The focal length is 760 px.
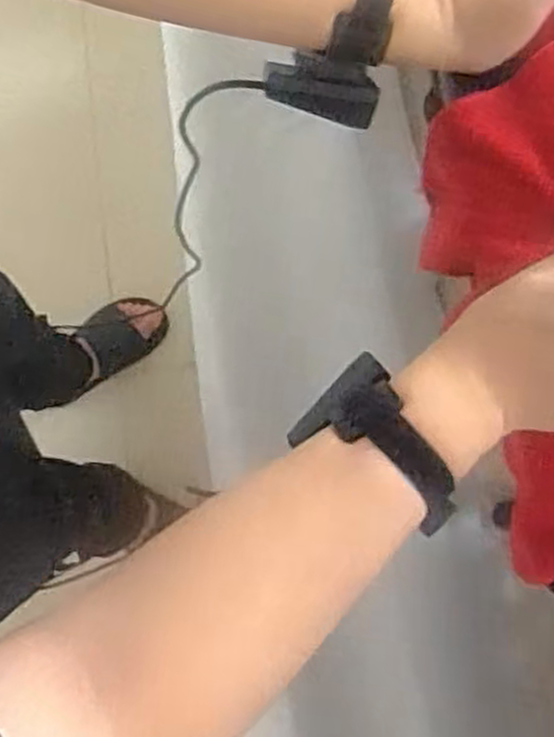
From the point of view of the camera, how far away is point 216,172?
1.566m

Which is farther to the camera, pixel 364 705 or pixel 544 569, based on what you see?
pixel 364 705

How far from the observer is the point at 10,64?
1.438 metres

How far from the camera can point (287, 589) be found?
0.348m

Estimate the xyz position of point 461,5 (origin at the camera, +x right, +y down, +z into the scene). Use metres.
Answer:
(0.111, -0.219, 0.428)

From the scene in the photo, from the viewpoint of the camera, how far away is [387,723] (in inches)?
65.64

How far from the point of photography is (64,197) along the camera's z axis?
155.0cm

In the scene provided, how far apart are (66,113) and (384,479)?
1.316 metres

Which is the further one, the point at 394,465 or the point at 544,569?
the point at 544,569

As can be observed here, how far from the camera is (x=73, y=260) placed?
1581 millimetres

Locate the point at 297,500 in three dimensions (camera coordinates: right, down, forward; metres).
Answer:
(0.011, 0.062, 0.372)

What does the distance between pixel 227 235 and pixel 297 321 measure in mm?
233

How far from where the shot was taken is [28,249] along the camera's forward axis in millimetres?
1571

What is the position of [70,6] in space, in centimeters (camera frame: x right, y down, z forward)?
(-37.7, -66.3, 137.4)

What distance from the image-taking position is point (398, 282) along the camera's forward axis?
1.533 meters

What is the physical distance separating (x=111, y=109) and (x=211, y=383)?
57.9cm

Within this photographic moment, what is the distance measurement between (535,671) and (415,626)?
27.3 cm

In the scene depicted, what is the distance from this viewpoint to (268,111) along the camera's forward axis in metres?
1.489

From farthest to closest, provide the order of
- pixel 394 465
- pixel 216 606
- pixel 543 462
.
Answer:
pixel 543 462, pixel 394 465, pixel 216 606

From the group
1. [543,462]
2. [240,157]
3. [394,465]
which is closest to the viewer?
[394,465]

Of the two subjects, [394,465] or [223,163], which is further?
[223,163]

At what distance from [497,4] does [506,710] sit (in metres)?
1.533

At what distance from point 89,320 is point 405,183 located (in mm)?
698
